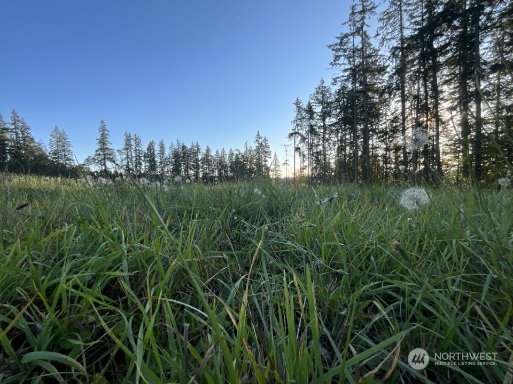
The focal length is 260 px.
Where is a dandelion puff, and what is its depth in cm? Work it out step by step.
Location: (414, 198)
Edge pixels: (399, 201), (428, 196)
Apparent span = sqrt((428 - 399)^2 + (201 - 196)^2) = 29 px
Physical span: about 4.0 cm
Depth = focal length * physical span / apparent span = 260 * 4.0 / 29 = 35.9 cm
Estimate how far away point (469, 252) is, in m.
0.24
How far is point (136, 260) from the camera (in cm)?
23.3
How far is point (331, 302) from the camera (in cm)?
19.8
